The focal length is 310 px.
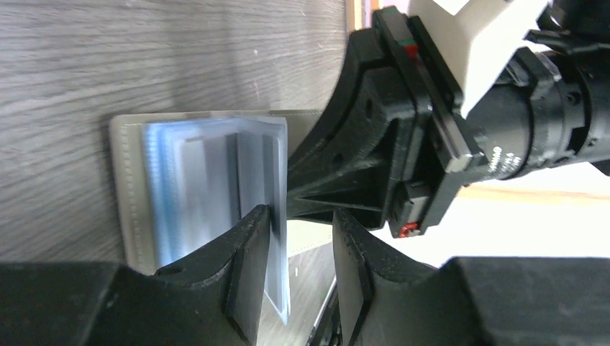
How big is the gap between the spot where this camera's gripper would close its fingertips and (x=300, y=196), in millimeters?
21

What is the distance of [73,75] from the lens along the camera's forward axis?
10.1 cm

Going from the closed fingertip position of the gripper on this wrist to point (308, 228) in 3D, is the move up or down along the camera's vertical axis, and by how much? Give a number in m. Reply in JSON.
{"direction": "down", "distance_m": 0.021}

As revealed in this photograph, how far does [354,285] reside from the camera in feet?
0.266

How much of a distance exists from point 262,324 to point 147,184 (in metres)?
0.156

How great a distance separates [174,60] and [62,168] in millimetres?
67

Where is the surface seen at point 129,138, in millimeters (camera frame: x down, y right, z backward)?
(-15, -69, -122)

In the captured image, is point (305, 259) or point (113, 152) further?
point (305, 259)

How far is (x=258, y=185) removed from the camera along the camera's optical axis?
15.1 centimetres

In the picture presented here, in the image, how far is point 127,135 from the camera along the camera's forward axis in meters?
0.121

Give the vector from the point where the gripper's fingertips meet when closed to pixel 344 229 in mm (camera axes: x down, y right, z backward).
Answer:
(1, 16, 40)

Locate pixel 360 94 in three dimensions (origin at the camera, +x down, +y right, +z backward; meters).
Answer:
(-0.031, 0.021, -0.121)

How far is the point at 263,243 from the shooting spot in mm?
125

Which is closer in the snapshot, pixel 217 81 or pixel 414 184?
pixel 414 184

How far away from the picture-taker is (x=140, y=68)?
0.124m

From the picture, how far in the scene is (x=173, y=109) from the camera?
5.60 inches

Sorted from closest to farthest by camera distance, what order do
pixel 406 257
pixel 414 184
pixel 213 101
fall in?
pixel 406 257
pixel 414 184
pixel 213 101

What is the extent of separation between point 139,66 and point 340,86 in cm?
8.4

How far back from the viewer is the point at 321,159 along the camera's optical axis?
5.91 inches

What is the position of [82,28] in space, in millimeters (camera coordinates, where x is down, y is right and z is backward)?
(-49, -74, -103)

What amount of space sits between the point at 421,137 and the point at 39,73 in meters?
0.127

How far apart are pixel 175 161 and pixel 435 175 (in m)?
0.108

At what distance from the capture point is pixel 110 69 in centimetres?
11.3

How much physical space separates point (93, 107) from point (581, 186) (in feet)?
2.187

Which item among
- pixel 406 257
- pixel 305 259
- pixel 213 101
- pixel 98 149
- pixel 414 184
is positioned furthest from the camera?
pixel 305 259

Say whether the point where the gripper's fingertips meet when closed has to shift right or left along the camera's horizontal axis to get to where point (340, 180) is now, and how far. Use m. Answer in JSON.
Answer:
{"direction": "right", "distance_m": 0.021}

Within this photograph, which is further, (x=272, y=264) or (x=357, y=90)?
(x=272, y=264)
